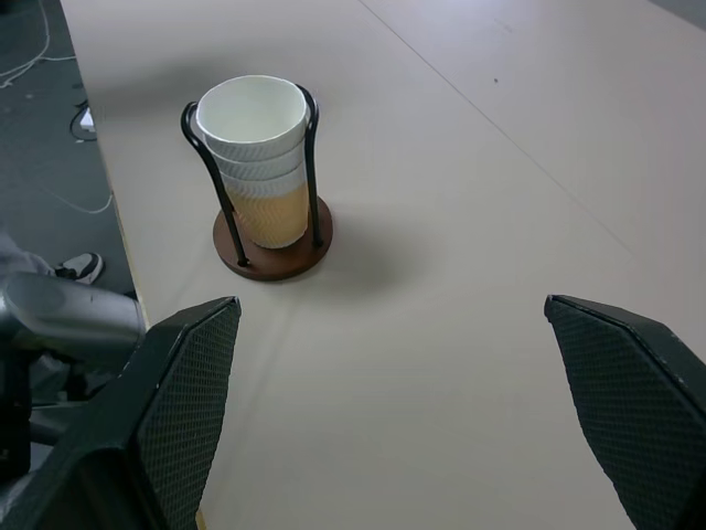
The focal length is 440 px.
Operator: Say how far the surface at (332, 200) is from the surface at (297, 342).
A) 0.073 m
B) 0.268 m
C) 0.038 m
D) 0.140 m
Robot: D
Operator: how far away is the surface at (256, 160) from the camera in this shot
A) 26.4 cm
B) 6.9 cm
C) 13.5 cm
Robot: A
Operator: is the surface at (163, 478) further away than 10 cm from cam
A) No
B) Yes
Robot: A
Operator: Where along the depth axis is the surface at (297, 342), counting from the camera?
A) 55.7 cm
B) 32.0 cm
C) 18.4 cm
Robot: B
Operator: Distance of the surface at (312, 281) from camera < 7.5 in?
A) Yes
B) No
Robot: B
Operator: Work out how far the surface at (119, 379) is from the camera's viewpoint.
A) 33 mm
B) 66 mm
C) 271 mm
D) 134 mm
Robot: B
